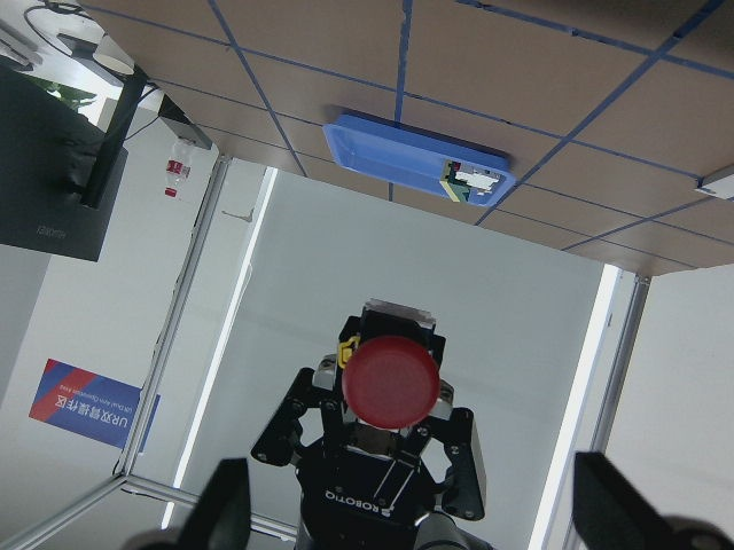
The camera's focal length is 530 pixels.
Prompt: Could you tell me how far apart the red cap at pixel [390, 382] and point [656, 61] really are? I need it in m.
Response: 0.461 m

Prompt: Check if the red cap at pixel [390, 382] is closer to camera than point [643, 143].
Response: yep

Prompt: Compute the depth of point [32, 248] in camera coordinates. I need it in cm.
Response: 113.0 cm

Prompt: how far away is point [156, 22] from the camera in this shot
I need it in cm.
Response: 75.1 cm

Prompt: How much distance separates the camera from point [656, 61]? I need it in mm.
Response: 503 mm

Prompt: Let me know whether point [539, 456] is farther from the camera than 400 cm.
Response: nope

